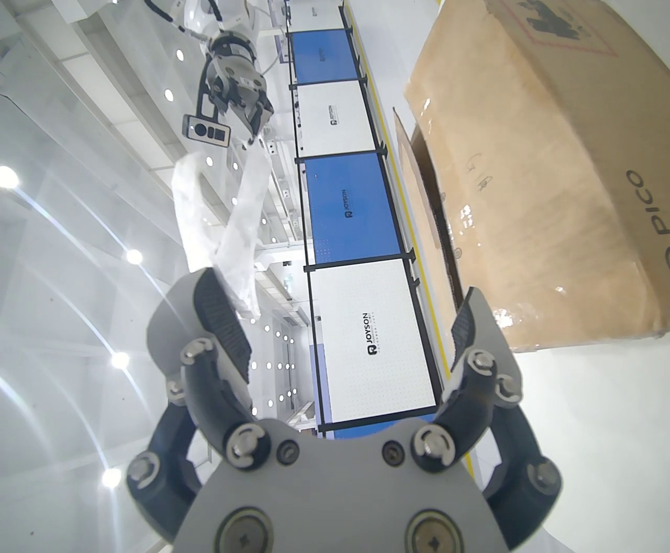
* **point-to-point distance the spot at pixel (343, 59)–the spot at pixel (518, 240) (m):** 4.599
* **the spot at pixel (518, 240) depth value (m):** 0.166
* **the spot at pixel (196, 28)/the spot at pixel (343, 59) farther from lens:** spot at pixel (343, 59)
